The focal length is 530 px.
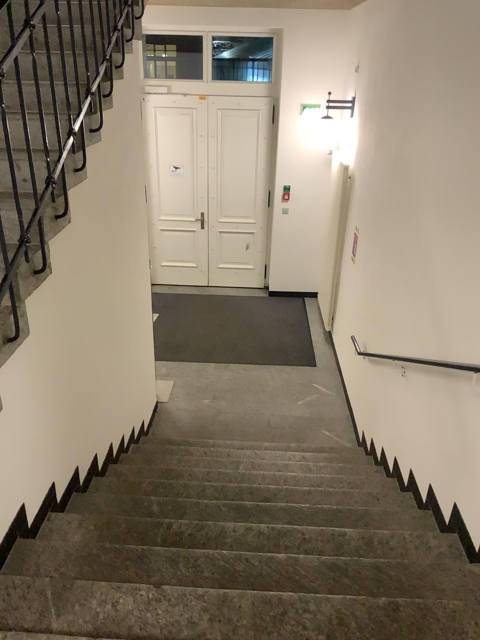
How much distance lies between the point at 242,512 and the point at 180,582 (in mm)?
830

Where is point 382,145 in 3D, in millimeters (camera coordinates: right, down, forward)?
(1130, -1322, 4176)

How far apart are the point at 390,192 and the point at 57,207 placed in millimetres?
2539

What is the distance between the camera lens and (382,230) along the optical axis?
4.13 m

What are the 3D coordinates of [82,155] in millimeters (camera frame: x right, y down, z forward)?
(-770, -778, 2611)

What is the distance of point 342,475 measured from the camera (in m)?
3.51

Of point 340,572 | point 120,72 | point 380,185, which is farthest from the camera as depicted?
point 380,185

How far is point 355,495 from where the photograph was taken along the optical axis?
3049 millimetres

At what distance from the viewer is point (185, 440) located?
443cm

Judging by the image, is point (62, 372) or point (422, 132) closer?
point (62, 372)

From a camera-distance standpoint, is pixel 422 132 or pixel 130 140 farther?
pixel 130 140

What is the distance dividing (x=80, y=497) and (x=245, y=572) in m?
1.16

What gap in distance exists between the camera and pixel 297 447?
4.30 m

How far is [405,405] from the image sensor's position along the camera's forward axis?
10.8 ft

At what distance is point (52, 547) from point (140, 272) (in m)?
2.53

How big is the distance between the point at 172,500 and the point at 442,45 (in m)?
2.86

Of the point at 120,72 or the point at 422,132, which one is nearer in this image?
the point at 422,132

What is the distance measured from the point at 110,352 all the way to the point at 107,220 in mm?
871

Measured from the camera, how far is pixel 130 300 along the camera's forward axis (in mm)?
4074

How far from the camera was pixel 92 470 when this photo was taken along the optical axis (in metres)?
3.24

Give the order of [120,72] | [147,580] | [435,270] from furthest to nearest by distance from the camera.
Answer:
[120,72]
[435,270]
[147,580]

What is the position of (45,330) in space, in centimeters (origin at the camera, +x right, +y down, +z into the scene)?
(-86, 8, 235)

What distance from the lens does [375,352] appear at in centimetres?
399
